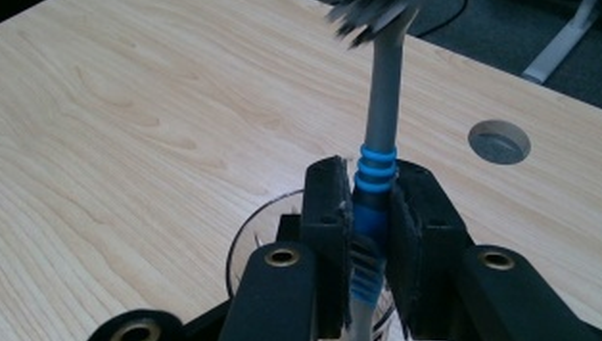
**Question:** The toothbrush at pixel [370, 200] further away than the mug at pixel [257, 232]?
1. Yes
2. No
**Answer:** 2. No

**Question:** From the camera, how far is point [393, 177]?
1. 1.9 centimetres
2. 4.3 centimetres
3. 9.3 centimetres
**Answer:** 3. 9.3 centimetres

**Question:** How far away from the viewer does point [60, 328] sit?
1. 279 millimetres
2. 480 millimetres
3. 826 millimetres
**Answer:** 1. 279 millimetres

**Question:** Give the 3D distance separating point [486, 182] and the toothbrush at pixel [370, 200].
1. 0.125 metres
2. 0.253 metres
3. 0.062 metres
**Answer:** 2. 0.253 metres

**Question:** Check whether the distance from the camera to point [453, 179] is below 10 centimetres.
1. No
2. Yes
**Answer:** 1. No

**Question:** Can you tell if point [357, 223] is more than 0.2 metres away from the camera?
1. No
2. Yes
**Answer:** 1. No

